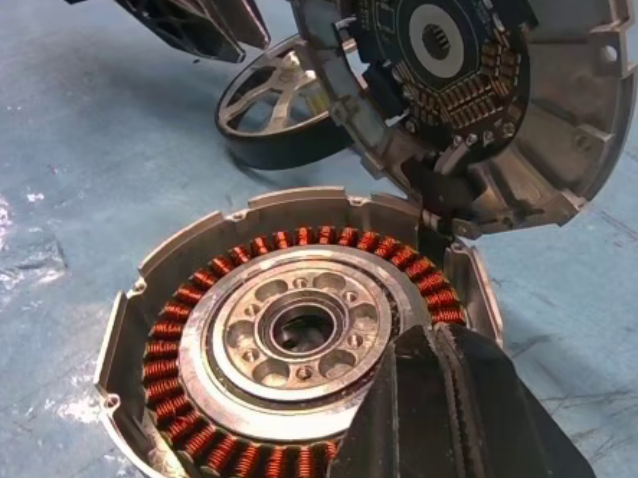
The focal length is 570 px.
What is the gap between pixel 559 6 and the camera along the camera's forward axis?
91 millimetres

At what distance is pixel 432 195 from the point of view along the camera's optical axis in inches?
5.75

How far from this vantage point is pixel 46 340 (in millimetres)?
182

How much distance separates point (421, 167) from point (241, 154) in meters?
0.11

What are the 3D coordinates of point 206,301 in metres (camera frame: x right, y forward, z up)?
(-0.029, 0.150, -0.016)

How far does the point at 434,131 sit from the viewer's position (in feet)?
0.46

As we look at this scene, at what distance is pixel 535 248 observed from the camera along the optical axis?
0.19 m

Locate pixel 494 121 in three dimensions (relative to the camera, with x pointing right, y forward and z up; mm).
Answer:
(38, 123, 25)

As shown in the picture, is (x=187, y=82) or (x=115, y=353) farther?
(x=187, y=82)

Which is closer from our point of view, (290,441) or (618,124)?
(618,124)

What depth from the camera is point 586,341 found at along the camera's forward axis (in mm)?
156

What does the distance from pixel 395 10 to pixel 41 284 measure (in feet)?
0.49

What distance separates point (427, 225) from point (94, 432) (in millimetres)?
106

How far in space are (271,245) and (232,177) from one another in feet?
0.26

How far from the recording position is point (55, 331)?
18.5 centimetres

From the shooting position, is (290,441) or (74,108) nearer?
(290,441)

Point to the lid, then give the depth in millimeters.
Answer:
(475,61), 117 millimeters

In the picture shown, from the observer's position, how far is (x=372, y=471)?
6.3 centimetres
